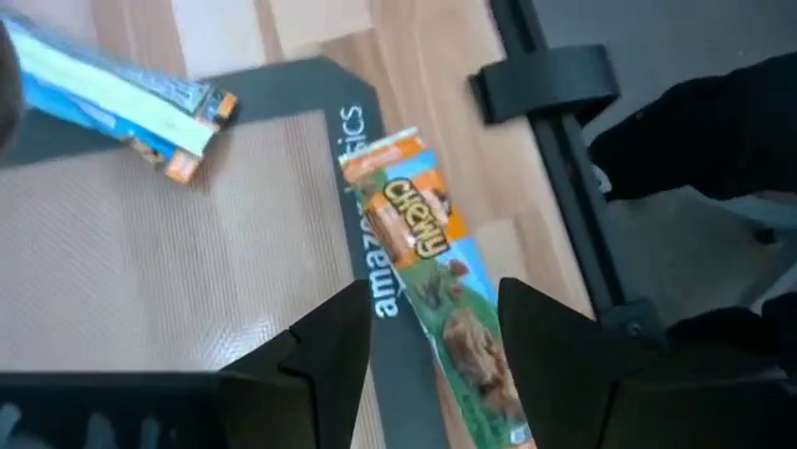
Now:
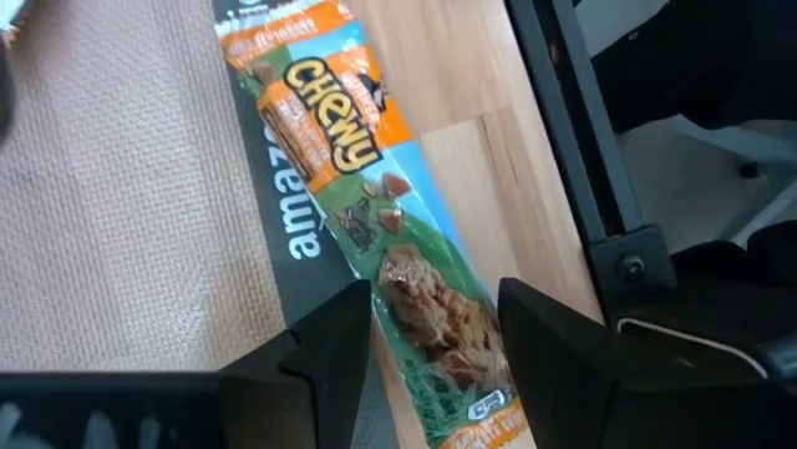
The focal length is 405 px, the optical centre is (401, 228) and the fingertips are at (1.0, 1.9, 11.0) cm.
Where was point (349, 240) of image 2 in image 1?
[422, 304]
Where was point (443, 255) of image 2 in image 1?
[492, 318]
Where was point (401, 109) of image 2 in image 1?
[458, 208]
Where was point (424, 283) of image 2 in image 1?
[477, 337]
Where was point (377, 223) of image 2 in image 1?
[445, 294]
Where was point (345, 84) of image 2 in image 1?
[424, 196]
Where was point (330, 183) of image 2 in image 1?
[413, 265]
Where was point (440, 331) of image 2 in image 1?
[489, 373]
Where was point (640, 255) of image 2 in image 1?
[639, 321]
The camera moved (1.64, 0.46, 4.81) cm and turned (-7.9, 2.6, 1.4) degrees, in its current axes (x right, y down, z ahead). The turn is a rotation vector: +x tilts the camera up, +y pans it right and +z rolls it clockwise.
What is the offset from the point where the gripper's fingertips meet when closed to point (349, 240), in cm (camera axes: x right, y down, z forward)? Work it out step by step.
Same point in image 1: (422, 304)
Lens distortion: small
Without the rotation = (422, 304) rotated by (7.9, -2.6, -1.4) degrees = (405, 247)
Parallax in x = 405 - 349 = 56 px
Pixels from centre = 405 - 401 = 4 px
Depth = (focal length · move right - pixels from centre · move ahead) / parallax = (405 · 1.64 - 4 · 4.81) / 56 = (664.2 - 19.24) / 56 = 644.96 / 56 = 11.5 cm
Right of the camera = (x - centre x) · depth / focal length = (349 - 401) · 11.5 / 405 = -1.5 cm
Down from the camera = (y - centre y) · depth / focal length = (240 - 228) · 11.5 / 405 = 0.3 cm
From the fingertips = (right, down, depth) - fingertips = (-1.5, 0.3, 11.5) - (1.0, 1.9, 11.0) = (-2.5, -1.6, 0.5) cm
Is that point where the fingertips would close? maybe
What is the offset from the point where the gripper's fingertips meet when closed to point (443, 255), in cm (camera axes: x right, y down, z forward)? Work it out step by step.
Same point in image 1: (492, 318)
Lens distortion: small
Without the rotation = (492, 318) rotated by (7.9, -2.6, -1.4) degrees = (473, 258)
Parallax in x = 473 - 443 = 30 px
Pixels from centre = 473 - 401 = 72 px
Depth = (focal length · move right - pixels from centre · move ahead) / parallax = (405 · 1.64 - 72 · 4.81) / 30 = (664.2 - 346.32) / 30 = 317.88 / 30 = 10.6 cm
Right of the camera = (x - centre x) · depth / focal length = (443 - 401) · 10.6 / 405 = 1.1 cm
Down from the camera = (y - centre y) · depth / focal length = (255 - 228) · 10.6 / 405 = 0.7 cm
From the fingertips = (right, down, depth) - fingertips = (1.1, 0.7, 10.6) - (1.0, 1.9, 11.0) = (0.1, -1.2, -0.4) cm
Is that point where the fingertips would close? maybe
